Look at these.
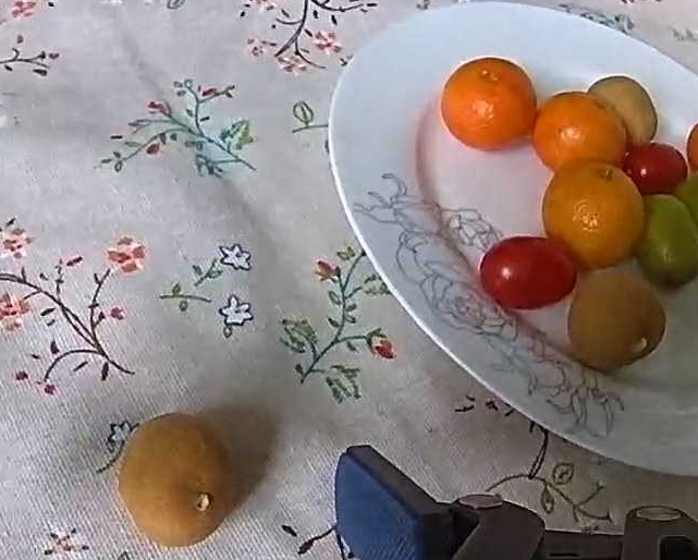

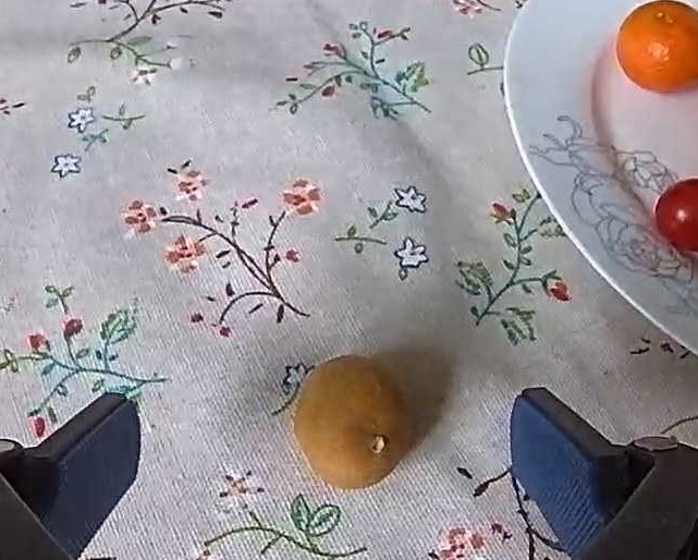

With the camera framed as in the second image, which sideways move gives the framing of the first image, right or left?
right
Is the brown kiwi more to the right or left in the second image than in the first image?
right
